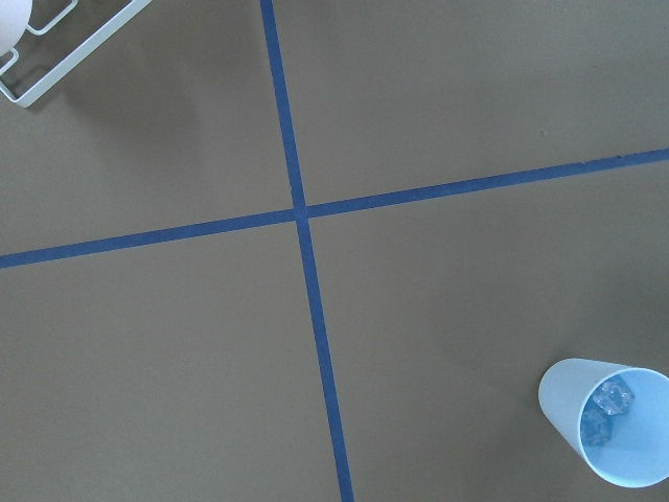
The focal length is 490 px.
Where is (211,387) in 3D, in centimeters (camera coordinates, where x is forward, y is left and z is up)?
(38.1, 9.7, -10.5)

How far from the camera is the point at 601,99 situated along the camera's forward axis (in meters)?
0.390

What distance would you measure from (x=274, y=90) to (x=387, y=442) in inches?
11.50

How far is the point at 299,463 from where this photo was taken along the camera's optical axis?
38.2cm

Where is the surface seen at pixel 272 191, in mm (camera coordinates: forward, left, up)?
(384, 50, 49)

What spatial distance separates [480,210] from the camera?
1.269ft

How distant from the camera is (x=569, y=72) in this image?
0.390 meters

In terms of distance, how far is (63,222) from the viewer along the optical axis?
38.0cm

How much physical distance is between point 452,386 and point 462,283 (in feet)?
0.267

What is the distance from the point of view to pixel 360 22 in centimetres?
38.7

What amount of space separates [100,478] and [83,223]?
200mm

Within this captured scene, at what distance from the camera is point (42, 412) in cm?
37.8

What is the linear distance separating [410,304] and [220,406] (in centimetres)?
16.9

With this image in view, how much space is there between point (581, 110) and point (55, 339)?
1.489 ft

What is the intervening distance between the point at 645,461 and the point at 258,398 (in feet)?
0.911

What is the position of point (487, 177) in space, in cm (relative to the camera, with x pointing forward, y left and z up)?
(38.7, -12.1, 6.1)

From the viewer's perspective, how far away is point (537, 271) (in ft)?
1.270

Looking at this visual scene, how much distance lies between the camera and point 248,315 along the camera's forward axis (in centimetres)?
38.2
